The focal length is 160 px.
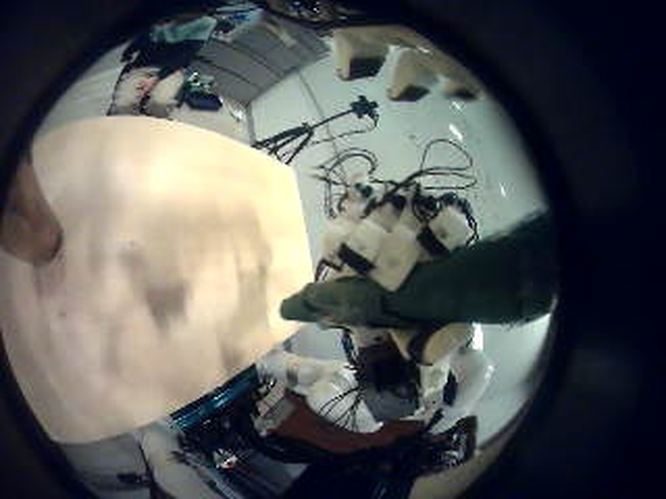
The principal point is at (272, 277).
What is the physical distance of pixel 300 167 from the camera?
1.12 meters

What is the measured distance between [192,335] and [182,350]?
0.138 feet

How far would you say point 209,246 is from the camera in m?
0.37

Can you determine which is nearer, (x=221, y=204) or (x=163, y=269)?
(x=163, y=269)

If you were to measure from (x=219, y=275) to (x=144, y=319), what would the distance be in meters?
0.21

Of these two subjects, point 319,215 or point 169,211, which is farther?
point 319,215

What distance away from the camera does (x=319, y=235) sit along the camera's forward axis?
1.17m

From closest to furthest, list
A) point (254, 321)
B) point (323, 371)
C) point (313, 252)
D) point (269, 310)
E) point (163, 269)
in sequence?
point (163, 269) < point (323, 371) < point (254, 321) < point (269, 310) < point (313, 252)

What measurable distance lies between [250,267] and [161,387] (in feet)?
1.32

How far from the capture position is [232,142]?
1.405ft

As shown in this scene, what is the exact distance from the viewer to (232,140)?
0.43m

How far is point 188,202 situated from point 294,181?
586 mm

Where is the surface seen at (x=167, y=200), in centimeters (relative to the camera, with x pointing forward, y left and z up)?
(29.1, 24.6, 17.6)

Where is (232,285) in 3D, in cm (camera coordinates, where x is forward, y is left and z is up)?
(42.1, 11.8, -2.5)

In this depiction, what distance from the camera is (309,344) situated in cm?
140.3

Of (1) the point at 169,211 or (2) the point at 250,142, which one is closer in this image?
(1) the point at 169,211

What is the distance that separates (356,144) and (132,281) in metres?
1.38

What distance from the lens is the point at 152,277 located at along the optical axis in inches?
10.62

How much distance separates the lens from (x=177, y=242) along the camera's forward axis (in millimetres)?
313

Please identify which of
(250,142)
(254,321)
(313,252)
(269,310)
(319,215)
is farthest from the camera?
(250,142)

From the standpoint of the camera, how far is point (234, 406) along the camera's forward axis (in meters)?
0.44

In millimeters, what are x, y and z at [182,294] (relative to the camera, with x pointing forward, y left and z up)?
(316, 207, -39)

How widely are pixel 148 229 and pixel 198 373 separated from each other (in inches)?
13.85
